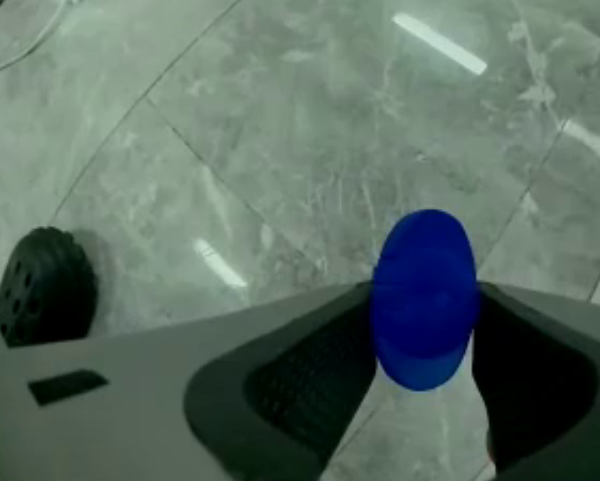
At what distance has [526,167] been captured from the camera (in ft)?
0.812

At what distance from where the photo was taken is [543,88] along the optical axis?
0.237 meters

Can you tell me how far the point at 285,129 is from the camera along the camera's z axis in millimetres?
319

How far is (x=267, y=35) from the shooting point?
1.080 feet

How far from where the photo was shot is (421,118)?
0.911 ft

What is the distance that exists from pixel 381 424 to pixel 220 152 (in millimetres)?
296

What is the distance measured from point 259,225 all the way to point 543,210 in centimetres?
27.0

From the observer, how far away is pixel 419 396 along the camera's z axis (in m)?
0.281

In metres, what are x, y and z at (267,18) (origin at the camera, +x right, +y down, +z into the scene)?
(-0.055, -0.247, 0.331)

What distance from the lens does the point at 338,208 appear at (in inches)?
11.91

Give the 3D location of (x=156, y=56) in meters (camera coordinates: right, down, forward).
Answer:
(-0.193, -0.207, 0.374)

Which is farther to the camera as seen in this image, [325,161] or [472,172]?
[325,161]

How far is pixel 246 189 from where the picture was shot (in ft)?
1.083

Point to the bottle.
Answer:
(428, 304)

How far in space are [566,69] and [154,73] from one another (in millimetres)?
487

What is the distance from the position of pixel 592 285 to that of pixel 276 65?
0.396 meters
